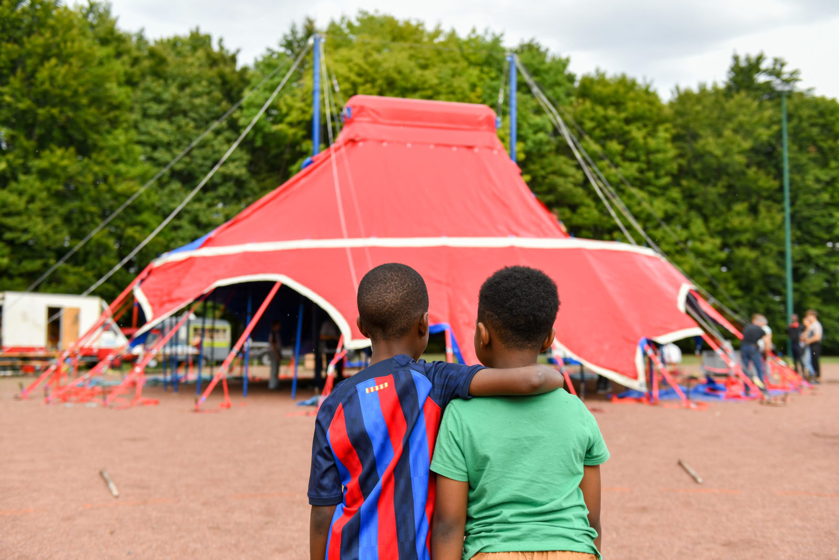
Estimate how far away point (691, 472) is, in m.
5.426
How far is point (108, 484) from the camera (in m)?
4.961
